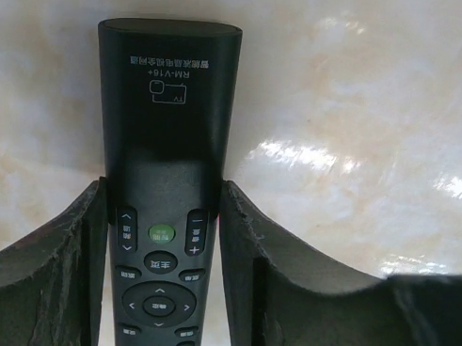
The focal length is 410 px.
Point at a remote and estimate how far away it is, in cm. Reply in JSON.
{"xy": [167, 58], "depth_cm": 11.0}
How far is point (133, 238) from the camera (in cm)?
14.0
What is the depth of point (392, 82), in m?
0.125
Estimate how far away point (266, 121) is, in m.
0.139
